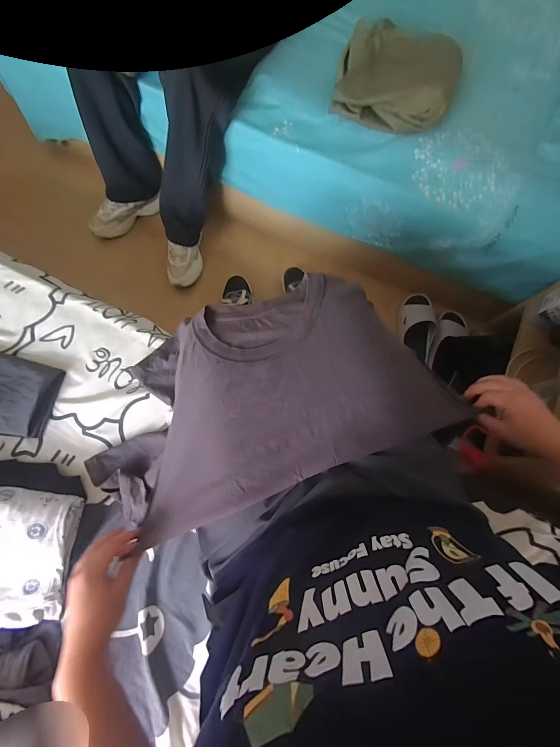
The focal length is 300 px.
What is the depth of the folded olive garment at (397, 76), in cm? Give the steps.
Endpoints: (340, 62), (456, 94)
Physical size: about 29.3 cm
Size in pixels = sqrt((456 - 340)^2 + (94 - 62)^2) = 120 px
Depth = focal length * physical size / size in pixels = 300 * 29.3 / 120 = 73.2 cm
